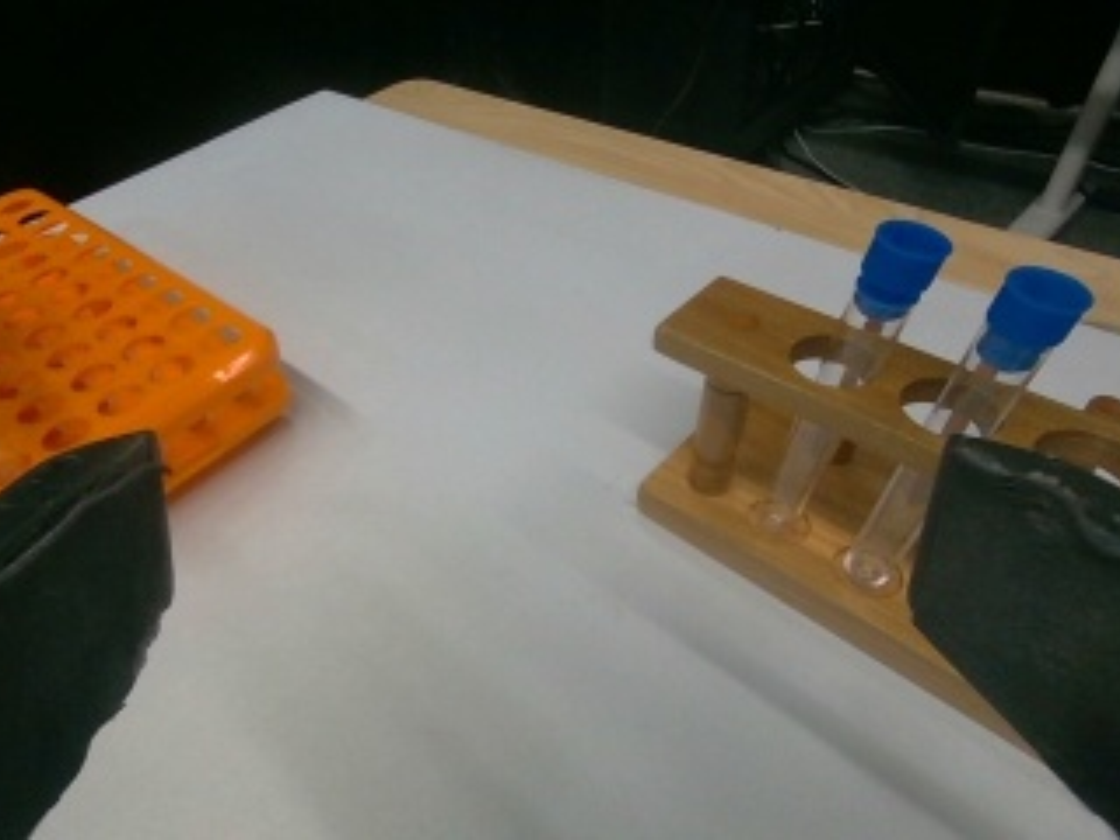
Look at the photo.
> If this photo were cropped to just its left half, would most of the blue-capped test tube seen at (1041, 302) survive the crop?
no
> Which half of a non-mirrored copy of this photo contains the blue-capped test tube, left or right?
right
